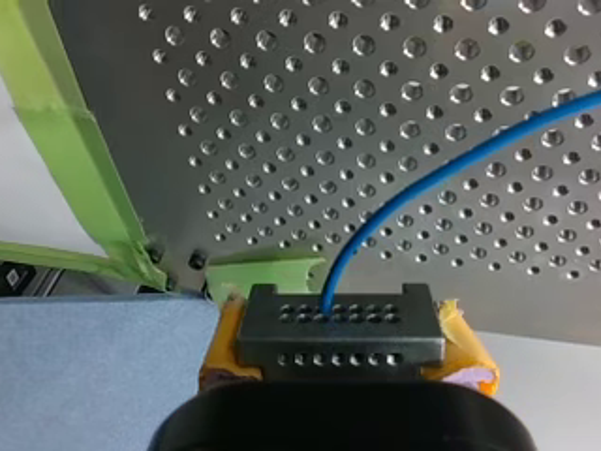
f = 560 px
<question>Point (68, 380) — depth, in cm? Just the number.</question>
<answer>46.9</answer>
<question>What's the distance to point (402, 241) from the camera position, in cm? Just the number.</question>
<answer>31.4</answer>
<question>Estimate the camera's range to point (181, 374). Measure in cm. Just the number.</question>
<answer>46.3</answer>
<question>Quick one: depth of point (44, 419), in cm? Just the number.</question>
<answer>50.5</answer>
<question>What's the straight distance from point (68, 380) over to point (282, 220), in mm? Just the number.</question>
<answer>262</answer>
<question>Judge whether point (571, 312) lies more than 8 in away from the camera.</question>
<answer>yes</answer>
